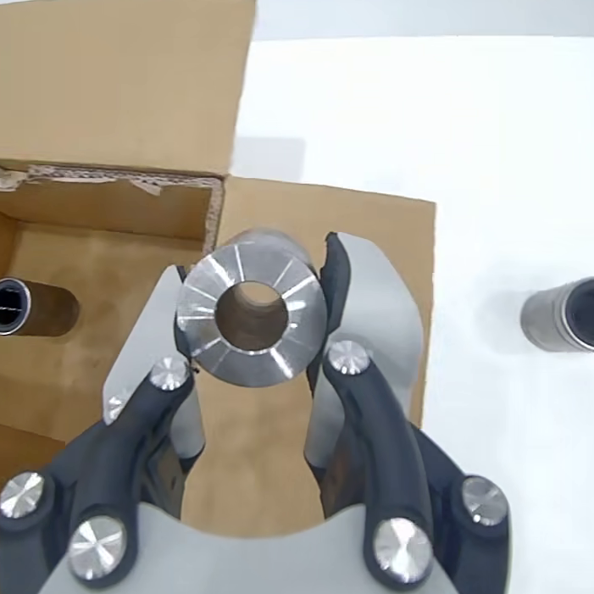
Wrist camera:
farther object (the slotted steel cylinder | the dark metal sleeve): dark metal sleeve
